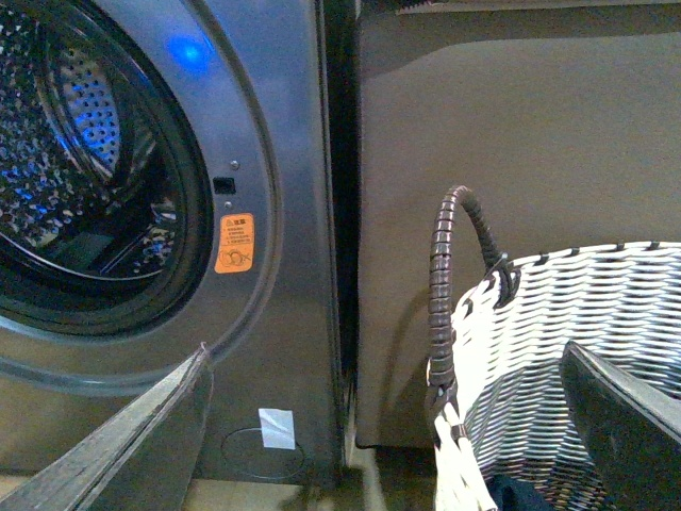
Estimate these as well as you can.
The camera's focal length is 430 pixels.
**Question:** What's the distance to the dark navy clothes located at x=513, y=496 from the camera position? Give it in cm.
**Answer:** 41.7

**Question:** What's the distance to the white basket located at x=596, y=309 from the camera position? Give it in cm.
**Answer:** 38.3

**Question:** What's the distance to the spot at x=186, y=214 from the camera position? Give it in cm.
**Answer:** 39.4

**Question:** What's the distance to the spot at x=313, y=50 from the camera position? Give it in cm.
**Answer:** 30.6

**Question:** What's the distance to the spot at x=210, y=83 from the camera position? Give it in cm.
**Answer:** 32.7

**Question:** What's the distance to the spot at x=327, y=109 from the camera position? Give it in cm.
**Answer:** 34.3

